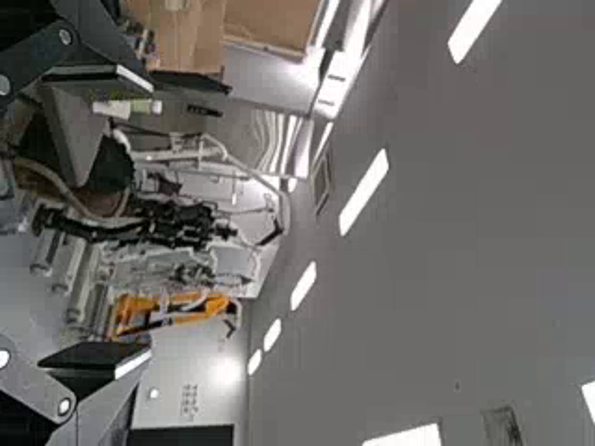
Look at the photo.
**Pick the nearer of the spot at (350, 82) and the spot at (592, 25).**
It looks like the spot at (592, 25) is nearer.

**If you stretched a string from the spot at (406, 186) straight to the spot at (222, 398), how long would it be?**
Roughly 5.54 meters in a straight line.

**Depth comparison between the spot at (497, 374) and the spot at (406, 186): which is farther?**
The spot at (406, 186) is further away.

